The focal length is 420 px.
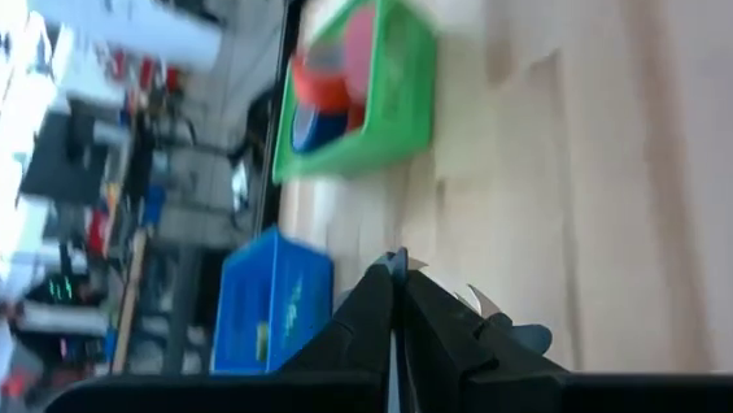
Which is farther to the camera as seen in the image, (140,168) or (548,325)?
(140,168)

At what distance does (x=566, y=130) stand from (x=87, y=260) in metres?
3.44

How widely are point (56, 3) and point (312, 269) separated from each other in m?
4.97

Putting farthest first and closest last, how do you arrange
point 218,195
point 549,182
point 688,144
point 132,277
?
point 218,195
point 132,277
point 549,182
point 688,144

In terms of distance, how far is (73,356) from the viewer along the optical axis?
2713mm

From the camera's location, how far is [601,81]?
18.1cm

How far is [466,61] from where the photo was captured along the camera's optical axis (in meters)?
0.26

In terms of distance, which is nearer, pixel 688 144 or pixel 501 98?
pixel 688 144

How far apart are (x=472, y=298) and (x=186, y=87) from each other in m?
4.97

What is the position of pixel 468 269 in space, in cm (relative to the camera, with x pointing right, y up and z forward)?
(5.4, -3.4, 22.5)

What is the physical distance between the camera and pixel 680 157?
150mm

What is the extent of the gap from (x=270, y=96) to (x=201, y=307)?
2229mm

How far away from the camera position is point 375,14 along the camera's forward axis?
255 millimetres

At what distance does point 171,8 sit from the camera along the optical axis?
431.4cm

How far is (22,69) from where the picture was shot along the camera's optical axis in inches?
147.87

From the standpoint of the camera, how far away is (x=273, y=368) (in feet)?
0.96

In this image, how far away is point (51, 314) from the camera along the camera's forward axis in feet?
8.78

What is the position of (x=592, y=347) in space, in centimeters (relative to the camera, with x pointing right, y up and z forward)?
(8.7, -5.4, 16.2)

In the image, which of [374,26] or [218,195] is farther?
[218,195]

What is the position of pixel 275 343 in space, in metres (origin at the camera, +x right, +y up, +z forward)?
(-0.065, -0.098, 0.298)

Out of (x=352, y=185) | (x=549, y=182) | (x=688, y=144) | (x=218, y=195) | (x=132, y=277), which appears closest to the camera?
(x=688, y=144)

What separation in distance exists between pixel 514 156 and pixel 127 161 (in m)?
3.02

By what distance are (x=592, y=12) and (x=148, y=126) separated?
3124 millimetres
